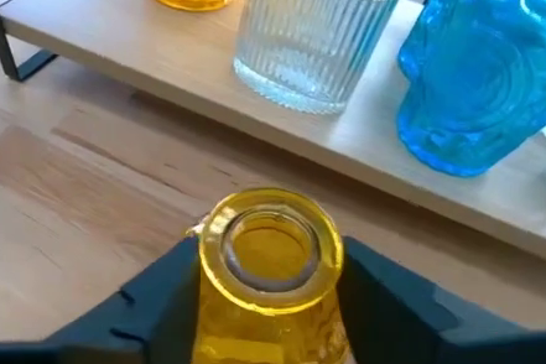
From the end effector fingertips to the amber vase at x=271, y=290 it is 0.7 inches.
